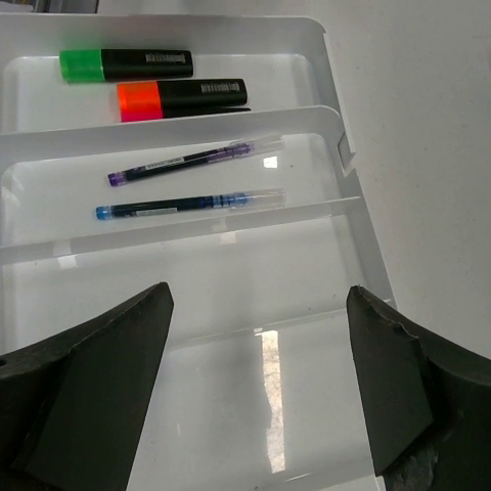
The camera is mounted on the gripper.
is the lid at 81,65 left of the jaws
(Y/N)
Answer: Y
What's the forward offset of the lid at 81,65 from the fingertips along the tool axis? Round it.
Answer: 0.23 metres
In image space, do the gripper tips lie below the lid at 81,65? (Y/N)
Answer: Y
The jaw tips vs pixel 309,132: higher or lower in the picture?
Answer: lower
